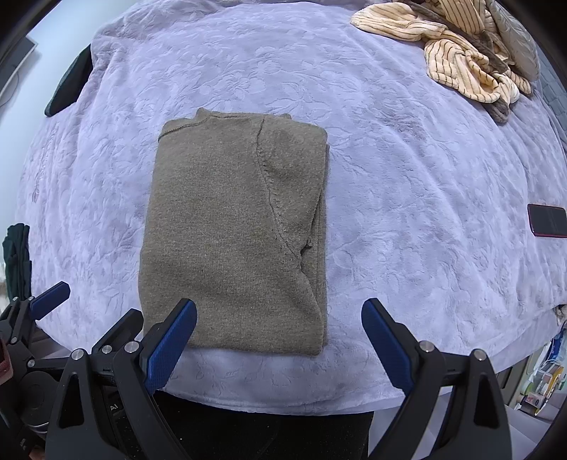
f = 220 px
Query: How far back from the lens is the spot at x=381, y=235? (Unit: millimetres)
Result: 238 millimetres
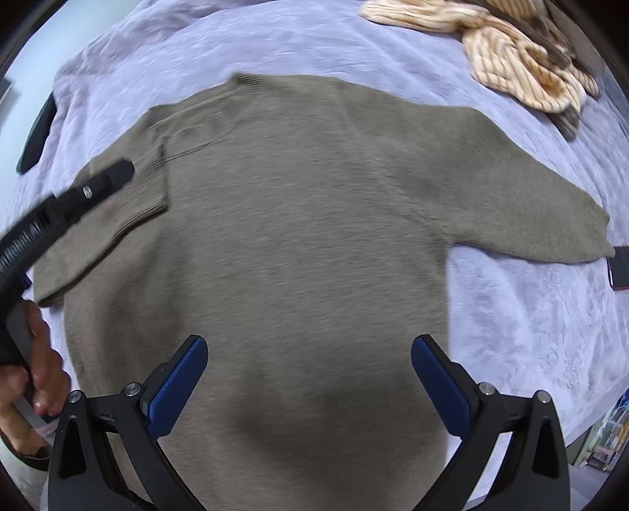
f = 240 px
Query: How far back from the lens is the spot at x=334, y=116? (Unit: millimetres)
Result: 186 millimetres
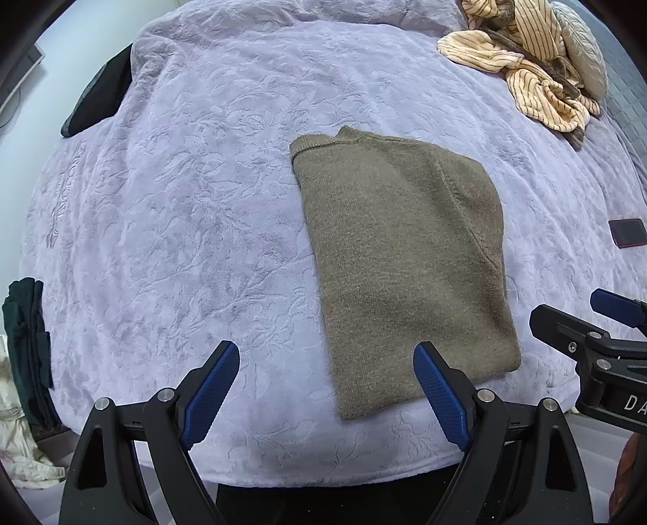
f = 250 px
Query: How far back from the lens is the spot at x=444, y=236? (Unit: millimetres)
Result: 238 millimetres
